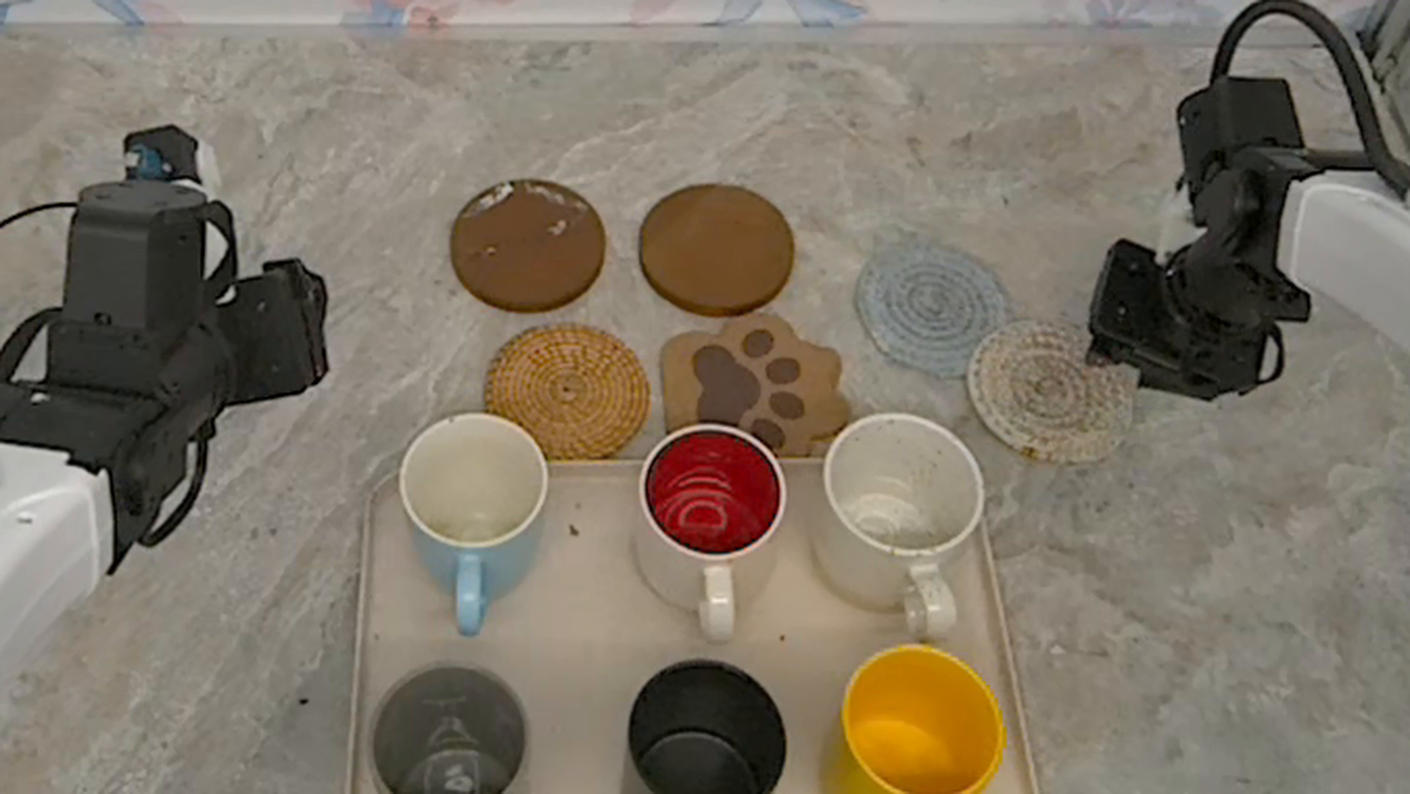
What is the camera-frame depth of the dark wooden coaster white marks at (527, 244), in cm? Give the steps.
Opposite edges: (473, 190), (581, 298)
True size ≈ 10.9 cm
Size in the image = √((581 - 473)² + (298 - 190)²) = 153 px
Focal length ≈ 1560 px
Depth = focal length × true size / size in the image = 1560 × 10.9 / 153 = 111.1 cm
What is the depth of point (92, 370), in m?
0.68
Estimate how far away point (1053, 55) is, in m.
1.23
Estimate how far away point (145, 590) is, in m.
0.94
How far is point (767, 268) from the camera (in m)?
1.08
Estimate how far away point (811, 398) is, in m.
1.02
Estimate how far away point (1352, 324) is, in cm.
106.2
